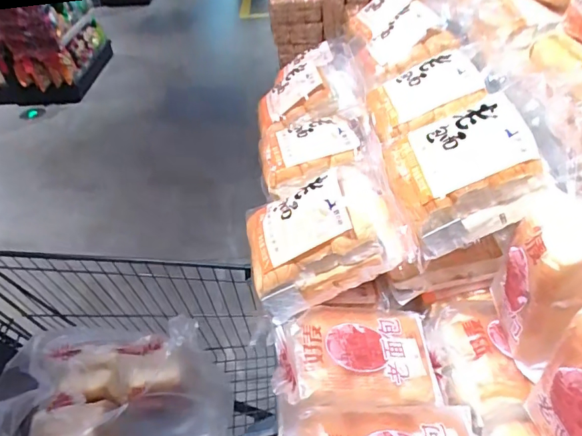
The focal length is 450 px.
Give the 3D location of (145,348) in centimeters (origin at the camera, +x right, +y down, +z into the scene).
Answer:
(-30.0, 26.8, 91.4)

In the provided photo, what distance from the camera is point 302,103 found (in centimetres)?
84.1

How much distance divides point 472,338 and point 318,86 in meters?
0.527

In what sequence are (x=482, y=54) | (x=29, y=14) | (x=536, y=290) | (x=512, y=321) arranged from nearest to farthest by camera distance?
(x=536, y=290) < (x=512, y=321) < (x=482, y=54) < (x=29, y=14)

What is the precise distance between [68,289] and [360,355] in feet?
2.356

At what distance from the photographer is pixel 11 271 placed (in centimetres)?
94.1

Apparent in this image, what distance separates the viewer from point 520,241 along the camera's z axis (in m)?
0.503

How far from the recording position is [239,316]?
1033 mm

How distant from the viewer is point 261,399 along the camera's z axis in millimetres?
1083

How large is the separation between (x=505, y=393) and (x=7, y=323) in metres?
1.045

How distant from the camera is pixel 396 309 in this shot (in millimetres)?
614

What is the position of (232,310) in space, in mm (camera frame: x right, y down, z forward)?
(-134, 212, 1021)

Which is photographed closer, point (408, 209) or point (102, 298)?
point (408, 209)

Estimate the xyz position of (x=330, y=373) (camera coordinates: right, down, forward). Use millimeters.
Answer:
(46, 183, 522)

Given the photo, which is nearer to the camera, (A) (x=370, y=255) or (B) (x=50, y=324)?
(A) (x=370, y=255)

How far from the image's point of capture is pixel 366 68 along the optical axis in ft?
2.805

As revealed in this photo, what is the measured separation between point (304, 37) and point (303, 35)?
0.016 m

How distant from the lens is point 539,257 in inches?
18.10

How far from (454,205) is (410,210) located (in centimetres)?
5.0

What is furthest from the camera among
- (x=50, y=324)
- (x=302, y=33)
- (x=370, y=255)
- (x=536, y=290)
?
(x=302, y=33)

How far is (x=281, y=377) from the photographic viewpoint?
1.748ft

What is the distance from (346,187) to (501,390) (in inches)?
12.33
